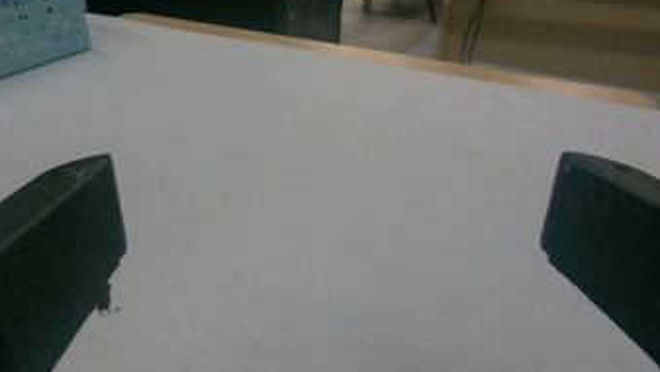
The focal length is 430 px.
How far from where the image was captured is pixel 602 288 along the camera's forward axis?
81 mm

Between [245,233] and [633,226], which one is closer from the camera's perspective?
[633,226]

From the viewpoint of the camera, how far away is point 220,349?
18.6 centimetres

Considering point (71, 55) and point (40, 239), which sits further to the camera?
point (71, 55)

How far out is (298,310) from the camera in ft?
0.670

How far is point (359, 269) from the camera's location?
0.228 m

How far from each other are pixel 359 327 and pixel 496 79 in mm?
407

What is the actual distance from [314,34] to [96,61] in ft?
5.372

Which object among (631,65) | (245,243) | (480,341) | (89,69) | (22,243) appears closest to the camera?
(22,243)

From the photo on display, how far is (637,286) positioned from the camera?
75 millimetres

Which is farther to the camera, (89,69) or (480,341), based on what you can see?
(89,69)

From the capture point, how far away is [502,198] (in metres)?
0.282

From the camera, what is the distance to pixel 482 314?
206mm

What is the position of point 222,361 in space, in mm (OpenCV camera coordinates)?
(-46, 75, 181)

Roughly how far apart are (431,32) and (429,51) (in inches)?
18.38

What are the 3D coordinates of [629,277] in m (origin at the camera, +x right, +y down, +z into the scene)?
(0.051, 0.016, 0.076)

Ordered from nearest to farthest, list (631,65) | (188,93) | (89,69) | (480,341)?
(480,341)
(188,93)
(89,69)
(631,65)

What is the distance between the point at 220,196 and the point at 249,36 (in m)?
0.425

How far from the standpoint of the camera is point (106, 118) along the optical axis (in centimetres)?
36.4

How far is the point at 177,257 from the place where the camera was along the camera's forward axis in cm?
23.1

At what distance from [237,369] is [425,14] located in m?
3.765

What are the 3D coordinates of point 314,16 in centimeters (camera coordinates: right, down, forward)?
(-7.6, -79.1, 196.6)

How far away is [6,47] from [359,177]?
0.409 meters
